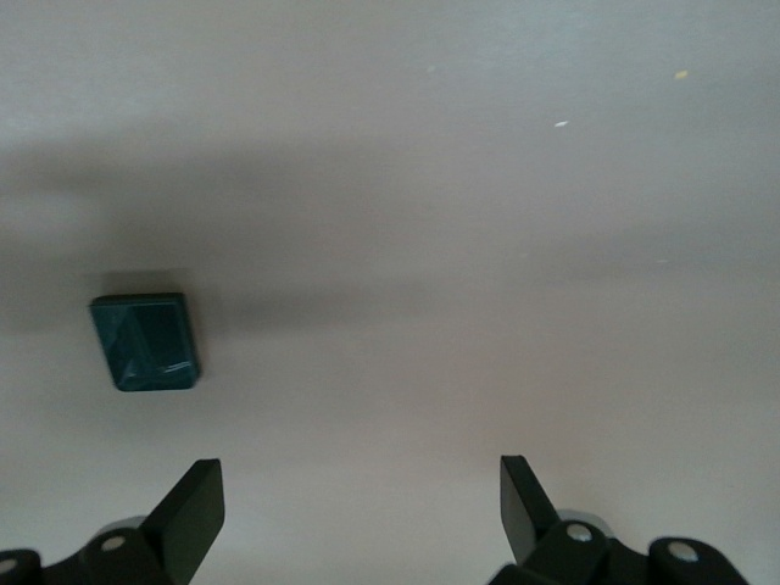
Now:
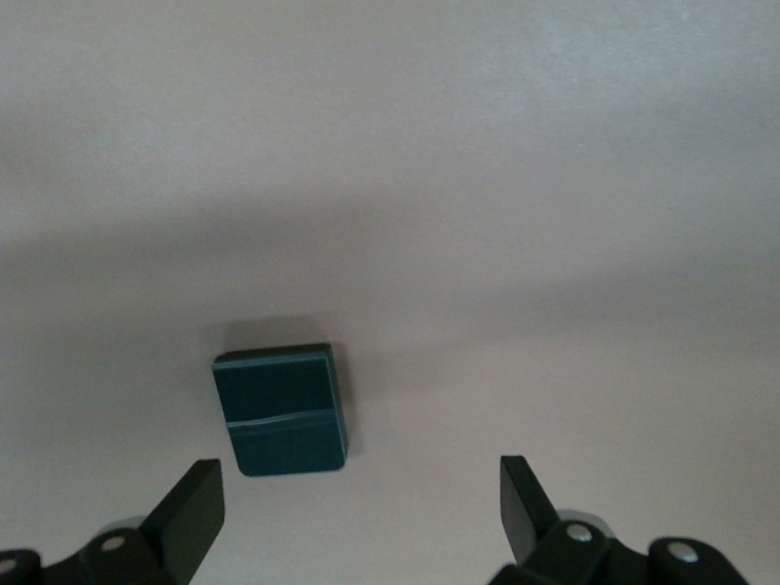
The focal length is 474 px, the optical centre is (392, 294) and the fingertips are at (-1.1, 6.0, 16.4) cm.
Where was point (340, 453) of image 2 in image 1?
[189, 377]
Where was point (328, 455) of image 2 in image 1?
[181, 378]
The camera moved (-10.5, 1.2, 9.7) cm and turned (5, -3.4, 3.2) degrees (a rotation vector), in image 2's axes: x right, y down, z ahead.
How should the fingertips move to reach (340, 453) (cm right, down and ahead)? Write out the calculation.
In image 1: (189, 377)
Lens distortion: small
Corrected for the turn = (189, 377) rotated by (-5, 3.4, -3.2) degrees = (224, 428)
Parallax in x = 224 - 340 = -116 px
Pixels from centre = 224 - 392 = -168 px
Depth = (focal length * move right - pixels from centre * move ahead) / parallax = (474 * (-10.5) - (-168) * 9.7) / (-116) = (-4977 - (-1629.6)) / (-116) = -3347.4 / (-116) = 28.9 cm
Right of the camera = (x - centre x) * depth / focal length = (340 - 392) * 28.9 / 474 = -3.2 cm
Down from the camera = (y - centre y) * depth / focal length = (453 - 294) * 28.9 / 474 = 9.7 cm
From the fingertips = (right, down, depth) - fingertips = (-3.2, 9.7, 28.9) - (-1.1, 6.0, 16.4) = (-2.1, 3.7, 12.5) cm
Is that point where the fingertips would close? no
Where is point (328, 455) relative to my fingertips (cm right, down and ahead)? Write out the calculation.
In image 1: (181, 378)
Lens distortion: small
Corrected for the turn = (181, 378) rotated by (-5, 3.4, -3.2) degrees = (216, 430)
Parallax in x = 216 - 328 = -112 px
Pixels from centre = 216 - 392 = -176 px
Depth = (focal length * move right - pixels from centre * move ahead) / parallax = (474 * (-10.5) - (-176) * 9.7) / (-112) = (-4977 - (-1707.2)) / (-112) = -3269.8 / (-112) = 29.2 cm
Right of the camera = (x - centre x) * depth / focal length = (328 - 392) * 29.2 / 474 = -3.9 cm
Down from the camera = (y - centre y) * depth / focal length = (455 - 294) * 29.2 / 474 = 9.9 cm
From the fingertips = (right, down, depth) - fingertips = (-3.9, 9.9, 29.2) - (-1.1, 6.0, 16.4) = (-2.8, 3.9, 12.8) cm
Is that point where the fingertips would close? no
